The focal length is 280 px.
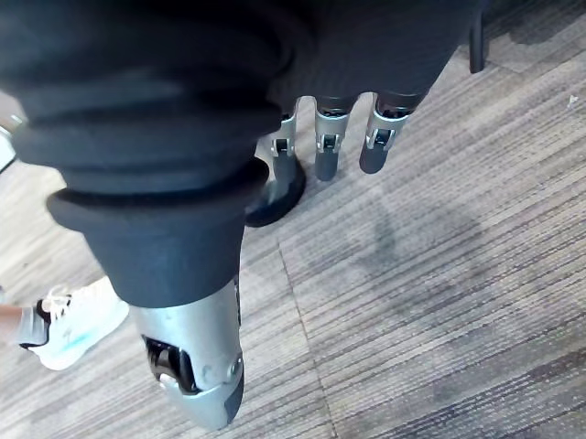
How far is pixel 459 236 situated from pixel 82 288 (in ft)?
2.504

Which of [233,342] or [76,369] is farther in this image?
[76,369]

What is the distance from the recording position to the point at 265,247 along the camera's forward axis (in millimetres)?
449

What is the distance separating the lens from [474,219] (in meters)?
0.313

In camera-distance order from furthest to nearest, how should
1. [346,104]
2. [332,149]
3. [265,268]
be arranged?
1. [265,268]
2. [332,149]
3. [346,104]

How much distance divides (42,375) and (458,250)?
799mm

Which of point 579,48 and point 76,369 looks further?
point 76,369

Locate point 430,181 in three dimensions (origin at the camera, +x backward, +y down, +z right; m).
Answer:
(-0.367, -0.064, 0.191)

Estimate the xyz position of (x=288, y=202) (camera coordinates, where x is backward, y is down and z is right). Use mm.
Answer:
(-474, -47, 4)

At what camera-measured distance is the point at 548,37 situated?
396 mm

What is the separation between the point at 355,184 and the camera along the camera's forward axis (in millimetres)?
430

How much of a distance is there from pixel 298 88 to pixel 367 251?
1.038 feet

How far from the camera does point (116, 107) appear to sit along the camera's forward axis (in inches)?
1.62

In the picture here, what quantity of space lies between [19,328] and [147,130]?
773mm

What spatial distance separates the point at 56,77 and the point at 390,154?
44.5 centimetres

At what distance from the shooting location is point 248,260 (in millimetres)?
453

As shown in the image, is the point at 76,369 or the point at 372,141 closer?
the point at 372,141

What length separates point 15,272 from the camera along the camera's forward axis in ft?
3.312

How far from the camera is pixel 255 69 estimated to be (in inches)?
1.85

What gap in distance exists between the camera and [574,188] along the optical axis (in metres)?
0.279

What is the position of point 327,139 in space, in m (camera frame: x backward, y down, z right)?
(-0.155, -0.051, 0.023)

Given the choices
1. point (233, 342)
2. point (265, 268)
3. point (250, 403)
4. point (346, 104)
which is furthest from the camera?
point (265, 268)

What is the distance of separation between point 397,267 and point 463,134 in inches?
8.47
